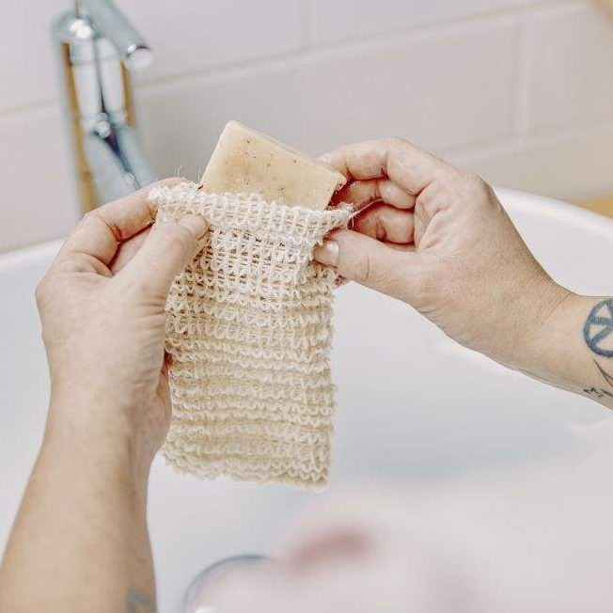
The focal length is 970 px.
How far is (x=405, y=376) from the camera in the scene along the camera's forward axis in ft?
2.69

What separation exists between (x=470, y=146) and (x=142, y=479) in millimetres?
535

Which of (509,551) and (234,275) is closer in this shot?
(234,275)

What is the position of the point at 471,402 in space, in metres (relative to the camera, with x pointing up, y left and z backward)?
(-0.08, -0.14, -0.81)

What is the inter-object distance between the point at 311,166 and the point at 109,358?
0.16 metres

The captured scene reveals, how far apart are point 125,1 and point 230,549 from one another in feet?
1.41

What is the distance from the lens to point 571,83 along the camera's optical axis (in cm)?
92

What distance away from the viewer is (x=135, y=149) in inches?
26.9

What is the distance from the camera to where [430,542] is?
768mm

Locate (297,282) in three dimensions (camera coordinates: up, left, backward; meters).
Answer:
(0.01, 0.01, -0.58)

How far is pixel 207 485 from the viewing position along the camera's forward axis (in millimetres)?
783

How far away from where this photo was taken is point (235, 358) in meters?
0.60

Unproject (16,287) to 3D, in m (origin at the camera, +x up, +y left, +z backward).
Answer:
(0.01, 0.22, -0.73)

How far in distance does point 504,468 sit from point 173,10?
0.45 m

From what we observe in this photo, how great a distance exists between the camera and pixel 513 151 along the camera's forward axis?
0.94m

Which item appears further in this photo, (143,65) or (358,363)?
(358,363)

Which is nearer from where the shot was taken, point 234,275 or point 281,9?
point 234,275

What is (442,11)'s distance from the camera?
2.75 ft

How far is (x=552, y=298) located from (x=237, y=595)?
34cm

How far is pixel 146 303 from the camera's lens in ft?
1.69

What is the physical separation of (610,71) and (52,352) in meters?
0.65
